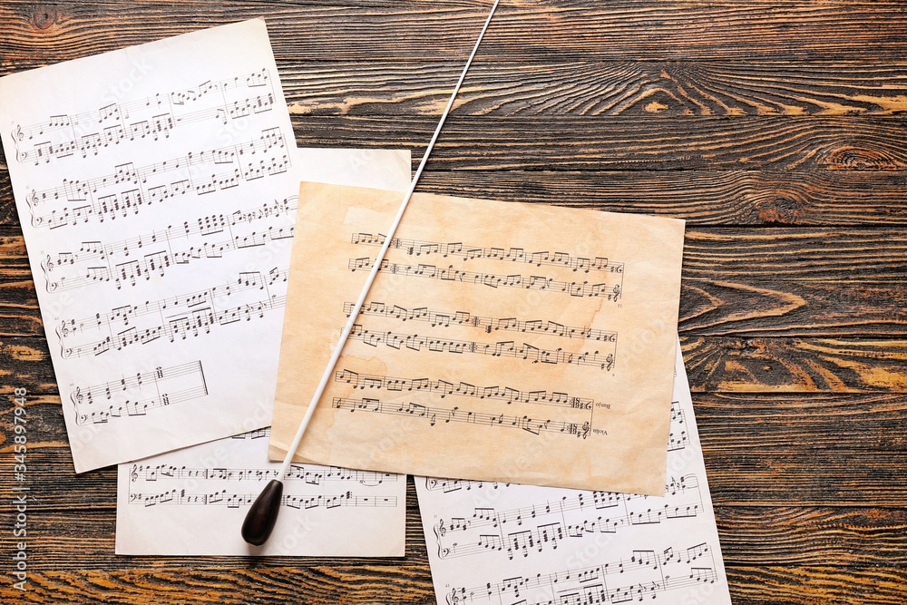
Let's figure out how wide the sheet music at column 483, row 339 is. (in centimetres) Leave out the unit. 29.1
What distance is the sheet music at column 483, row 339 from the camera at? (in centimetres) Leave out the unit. 65.3
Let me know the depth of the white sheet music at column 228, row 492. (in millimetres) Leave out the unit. 646
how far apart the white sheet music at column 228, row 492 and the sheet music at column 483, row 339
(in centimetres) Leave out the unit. 22.2
